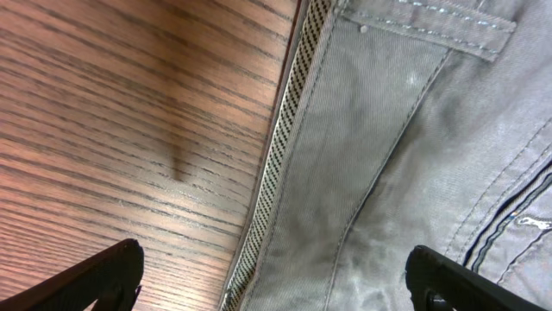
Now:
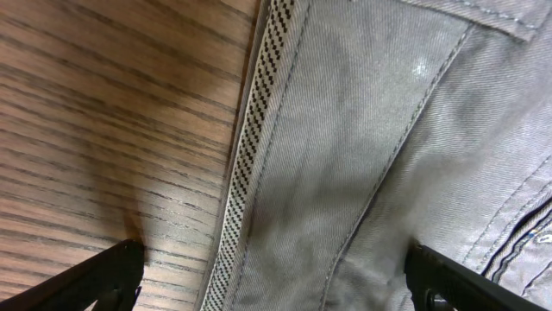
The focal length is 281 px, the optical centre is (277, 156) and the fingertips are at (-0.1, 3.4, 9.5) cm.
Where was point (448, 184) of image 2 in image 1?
[439, 171]
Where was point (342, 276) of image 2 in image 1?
[351, 243]
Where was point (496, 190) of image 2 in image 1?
[479, 177]
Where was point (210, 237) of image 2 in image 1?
[247, 207]
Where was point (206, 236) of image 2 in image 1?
[243, 206]
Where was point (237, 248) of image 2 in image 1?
[271, 211]
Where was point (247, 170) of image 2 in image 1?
[279, 154]
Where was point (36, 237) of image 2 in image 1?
[118, 200]
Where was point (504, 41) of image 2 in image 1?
[475, 61]
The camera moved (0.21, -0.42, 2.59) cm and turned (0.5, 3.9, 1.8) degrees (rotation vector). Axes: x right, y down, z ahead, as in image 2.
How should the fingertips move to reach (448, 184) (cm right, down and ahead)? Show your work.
Same point in image 1: (439, 171)
Lens distortion: small
Without the rotation = (439, 171) rotated by (-0.5, -3.9, -1.8) degrees = (415, 168)
Disparity in x = 415 - 448 = -33 px
Pixels from centre = 415 - 277 = 138 px
Depth = (focal length × move right - pixels from centre × move ahead) / disparity = (281 × 0.21 - 138 × 2.59) / (-33) = (59.01 - 357.42) / (-33) = -298.41 / (-33) = 9.0 cm
Right of the camera = (x - centre x) × depth / focal length = (448 - 277) × 9.0 / 281 = 5.5 cm
Down from the camera = (y - centre y) × depth / focal length = (184 - 156) × 9.0 / 281 = 0.9 cm
Offset = (right, down, depth) - fingertips = (5.5, 0.9, 9.0) - (-0.1, 3.4, 9.5) = (5.6, -2.5, -0.5) cm
Between the fingers? no
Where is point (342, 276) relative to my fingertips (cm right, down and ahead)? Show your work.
Same point in image 1: (351, 243)
Lens distortion: small
Without the rotation = (351, 243) rotated by (-0.5, -3.9, -1.8) degrees = (334, 242)
Disparity in y = 242 - 276 = -34 px
Pixels from centre = 242 - 156 = 86 px
Depth = (focal length × move down - pixels from centre × move ahead) / disparity = (281 × (-0.42) - 86 × 2.59) / (-34) = (-118.02 - 222.74) / (-34) = -340.76 / (-34) = 10.0 cm
Right of the camera = (x - centre x) × depth / focal length = (342 - 277) × 10.0 / 281 = 2.3 cm
Down from the camera = (y - centre y) × depth / focal length = (276 - 156) × 10.0 / 281 = 4.3 cm
Offset = (right, down, depth) - fingertips = (2.3, 4.3, 10.0) - (-0.1, 3.4, 9.5) = (2.4, 0.9, 0.5) cm
Between the fingers? maybe
